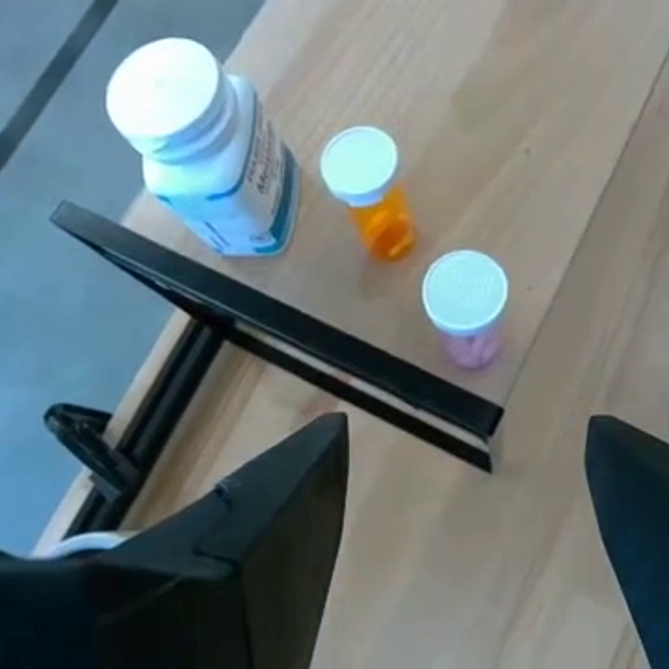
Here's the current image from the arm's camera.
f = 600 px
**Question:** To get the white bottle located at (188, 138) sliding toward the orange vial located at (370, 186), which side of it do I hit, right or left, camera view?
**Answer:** Left.

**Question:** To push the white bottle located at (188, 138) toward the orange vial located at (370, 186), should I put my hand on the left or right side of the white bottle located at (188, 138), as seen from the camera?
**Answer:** Left.

